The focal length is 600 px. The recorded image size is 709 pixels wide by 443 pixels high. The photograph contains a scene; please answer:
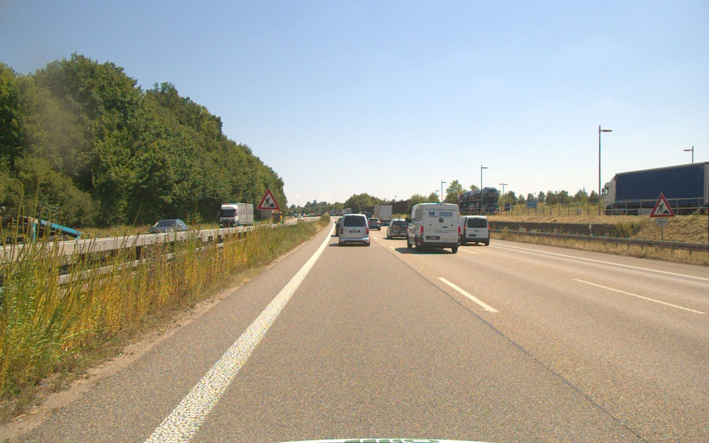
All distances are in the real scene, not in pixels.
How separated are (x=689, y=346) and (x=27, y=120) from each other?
56847 millimetres

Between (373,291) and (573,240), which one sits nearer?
(373,291)

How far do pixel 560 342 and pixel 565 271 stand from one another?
1155 cm

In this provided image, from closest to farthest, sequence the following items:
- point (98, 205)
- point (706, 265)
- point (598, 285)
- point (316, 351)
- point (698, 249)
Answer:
point (316, 351)
point (598, 285)
point (706, 265)
point (698, 249)
point (98, 205)

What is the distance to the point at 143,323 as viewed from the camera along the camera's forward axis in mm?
8145

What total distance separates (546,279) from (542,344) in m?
8.69

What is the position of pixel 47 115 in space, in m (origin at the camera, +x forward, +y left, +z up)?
(55.40, 29.06, 9.06)

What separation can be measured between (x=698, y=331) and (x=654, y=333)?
2.40 ft

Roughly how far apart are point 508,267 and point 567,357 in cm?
1315

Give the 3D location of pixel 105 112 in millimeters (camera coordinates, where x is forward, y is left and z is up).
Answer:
(68298, 29254, 11507)

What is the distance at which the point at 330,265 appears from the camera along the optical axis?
65.6ft

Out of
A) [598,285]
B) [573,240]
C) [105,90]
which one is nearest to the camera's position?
[598,285]

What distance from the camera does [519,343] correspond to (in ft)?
25.1

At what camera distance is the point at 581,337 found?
26.3 feet

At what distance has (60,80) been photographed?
213 ft

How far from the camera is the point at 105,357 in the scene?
6.63 meters

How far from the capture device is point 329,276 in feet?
52.3

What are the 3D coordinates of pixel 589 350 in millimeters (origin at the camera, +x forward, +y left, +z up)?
(7238, -2787, -1536)

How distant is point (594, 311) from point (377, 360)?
5.46m

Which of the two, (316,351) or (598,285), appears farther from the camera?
(598,285)

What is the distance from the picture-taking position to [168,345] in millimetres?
7208

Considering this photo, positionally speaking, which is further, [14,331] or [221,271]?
[221,271]

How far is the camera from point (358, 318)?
9406 millimetres
